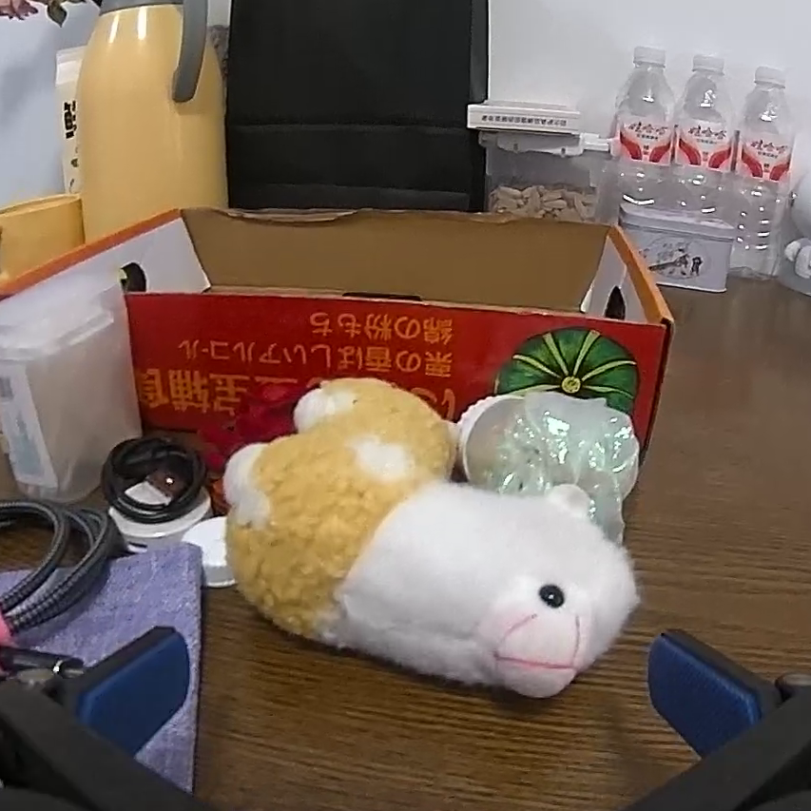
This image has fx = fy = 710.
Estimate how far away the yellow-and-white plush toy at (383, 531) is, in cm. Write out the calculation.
Real size ≈ 11.5 cm
Edges: (240, 450), (600, 654)
Size in the image = √((600 − 240)² + (654 − 450)²) = 414 px
Distance = focal length × real size ÷ size in the image = 710 × 11.5 ÷ 414 = 19.7 cm
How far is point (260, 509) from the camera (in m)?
0.188
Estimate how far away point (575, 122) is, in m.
0.540
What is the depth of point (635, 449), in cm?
22.9
